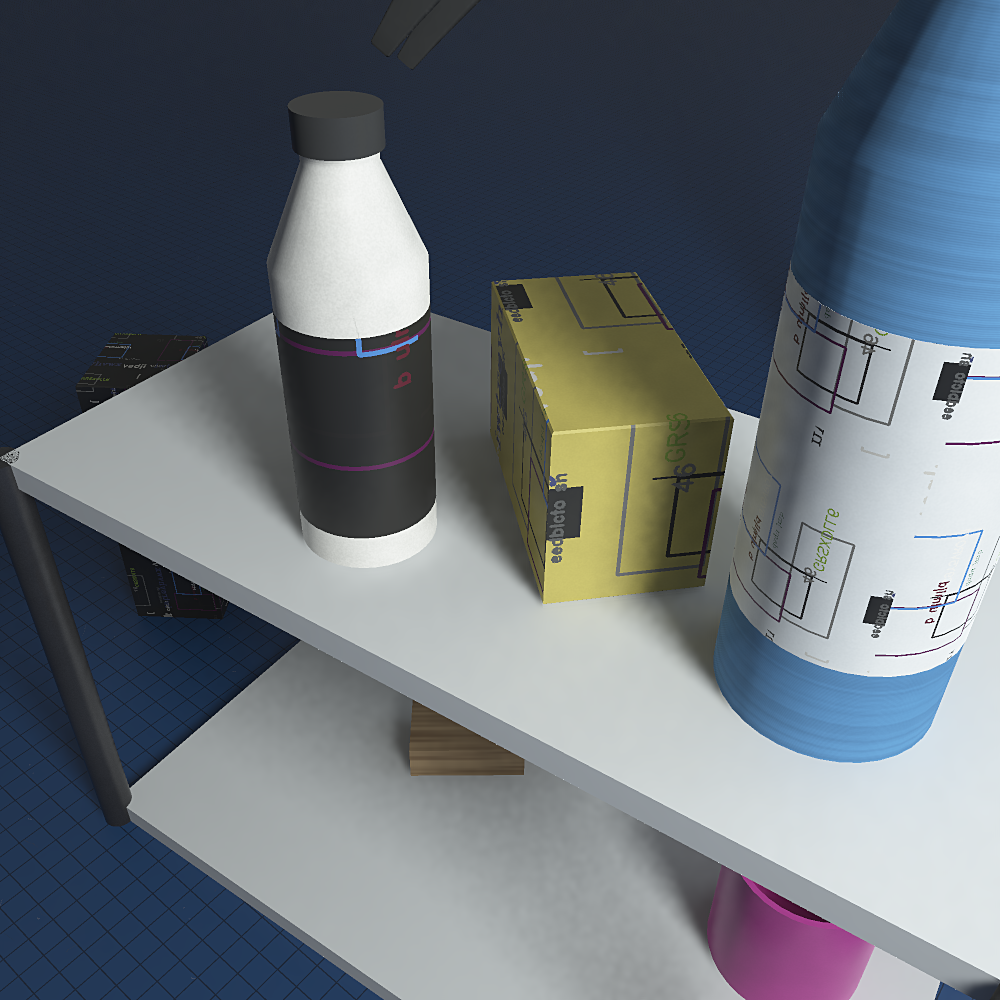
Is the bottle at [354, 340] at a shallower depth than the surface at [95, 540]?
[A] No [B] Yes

B

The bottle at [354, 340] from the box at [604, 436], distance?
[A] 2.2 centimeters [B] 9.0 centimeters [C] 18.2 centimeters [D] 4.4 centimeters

B

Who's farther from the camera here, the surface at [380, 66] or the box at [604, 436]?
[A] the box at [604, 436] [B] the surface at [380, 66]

B

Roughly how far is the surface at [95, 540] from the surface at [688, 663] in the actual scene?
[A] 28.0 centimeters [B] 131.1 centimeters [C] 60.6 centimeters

C

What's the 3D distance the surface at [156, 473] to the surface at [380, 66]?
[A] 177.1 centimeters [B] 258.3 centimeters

A

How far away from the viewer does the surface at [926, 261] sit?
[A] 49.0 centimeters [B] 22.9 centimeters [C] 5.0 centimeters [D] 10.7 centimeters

B

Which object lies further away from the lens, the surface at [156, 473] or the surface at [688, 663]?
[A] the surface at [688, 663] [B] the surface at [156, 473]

B

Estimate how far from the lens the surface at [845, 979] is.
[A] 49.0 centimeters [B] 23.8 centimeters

A

